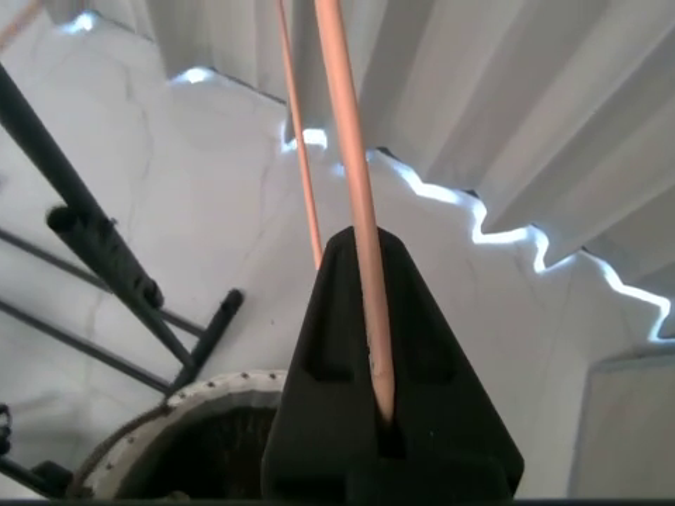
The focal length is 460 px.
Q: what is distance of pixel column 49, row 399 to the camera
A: About 970 mm.
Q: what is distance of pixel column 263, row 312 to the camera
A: About 1115 mm.
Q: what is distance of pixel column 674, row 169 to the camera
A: About 845 mm.
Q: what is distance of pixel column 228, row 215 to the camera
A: About 1198 mm.
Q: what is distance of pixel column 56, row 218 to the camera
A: About 362 mm.
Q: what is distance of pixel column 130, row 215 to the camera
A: About 1158 mm.
